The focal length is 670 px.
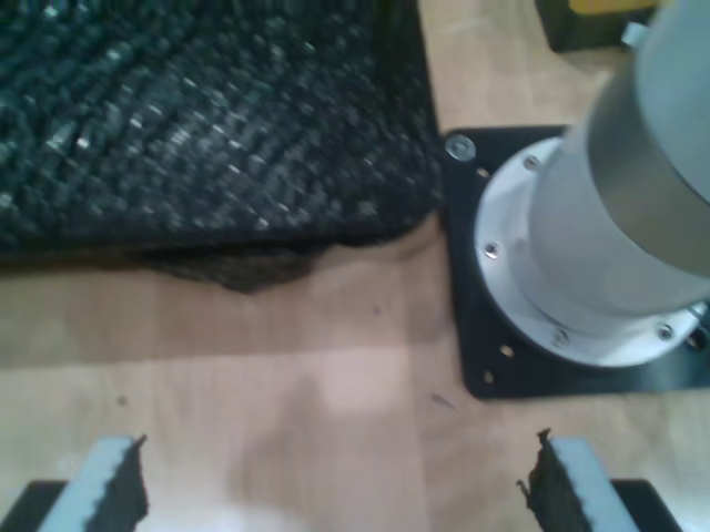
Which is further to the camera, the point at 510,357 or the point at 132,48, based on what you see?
the point at 510,357

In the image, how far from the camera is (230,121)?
25.8 centimetres

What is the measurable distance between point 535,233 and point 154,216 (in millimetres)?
176

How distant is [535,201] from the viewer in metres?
0.336

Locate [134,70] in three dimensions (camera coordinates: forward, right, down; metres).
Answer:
(0.264, -0.086, -0.078)

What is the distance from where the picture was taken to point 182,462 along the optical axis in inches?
12.53

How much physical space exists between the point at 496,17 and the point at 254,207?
22.7 cm

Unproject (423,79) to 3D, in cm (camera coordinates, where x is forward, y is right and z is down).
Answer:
(28.2, 2.8, -8.0)

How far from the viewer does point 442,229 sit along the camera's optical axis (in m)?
0.360

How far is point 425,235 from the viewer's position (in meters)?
0.358

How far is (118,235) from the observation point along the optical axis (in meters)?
0.250

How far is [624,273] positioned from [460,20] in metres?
0.210

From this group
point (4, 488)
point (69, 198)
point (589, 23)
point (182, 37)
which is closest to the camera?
point (69, 198)

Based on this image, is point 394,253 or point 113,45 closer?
point 113,45

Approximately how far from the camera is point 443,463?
32.9cm

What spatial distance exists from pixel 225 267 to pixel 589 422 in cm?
19.5

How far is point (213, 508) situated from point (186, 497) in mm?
13

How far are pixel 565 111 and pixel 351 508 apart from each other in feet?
0.799

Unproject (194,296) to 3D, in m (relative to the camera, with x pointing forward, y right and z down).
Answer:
(0.340, -0.081, 0.013)

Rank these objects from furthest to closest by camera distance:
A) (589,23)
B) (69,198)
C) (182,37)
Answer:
1. (589,23)
2. (182,37)
3. (69,198)

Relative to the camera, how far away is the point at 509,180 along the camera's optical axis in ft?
1.157

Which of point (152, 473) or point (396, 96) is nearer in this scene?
point (396, 96)

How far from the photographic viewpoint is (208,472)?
318mm
